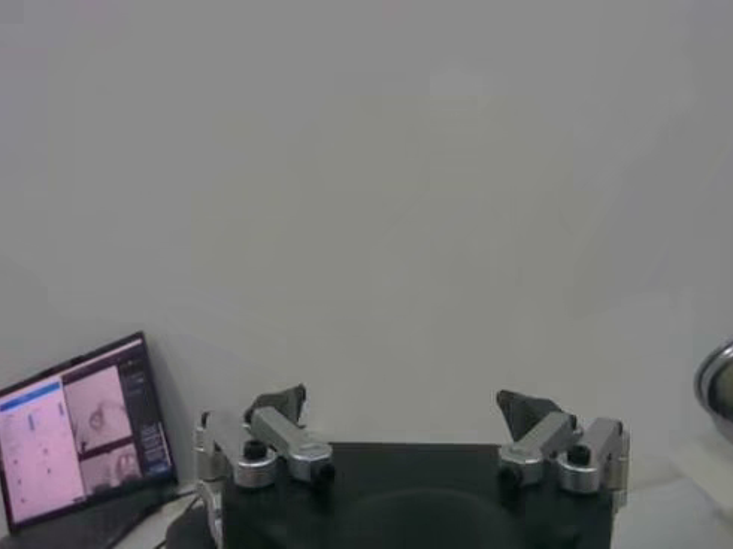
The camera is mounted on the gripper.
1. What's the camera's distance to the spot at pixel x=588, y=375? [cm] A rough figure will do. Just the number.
64
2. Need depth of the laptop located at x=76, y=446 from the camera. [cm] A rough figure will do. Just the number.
83
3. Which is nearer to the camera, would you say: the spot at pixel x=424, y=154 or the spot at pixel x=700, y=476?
spot at pixel x=700, y=476
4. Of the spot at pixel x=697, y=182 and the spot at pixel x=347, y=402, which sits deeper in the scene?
spot at pixel x=347, y=402
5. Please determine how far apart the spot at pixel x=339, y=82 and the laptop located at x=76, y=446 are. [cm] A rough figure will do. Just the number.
72
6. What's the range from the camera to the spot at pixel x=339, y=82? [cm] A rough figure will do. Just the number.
70
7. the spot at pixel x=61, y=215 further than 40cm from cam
yes
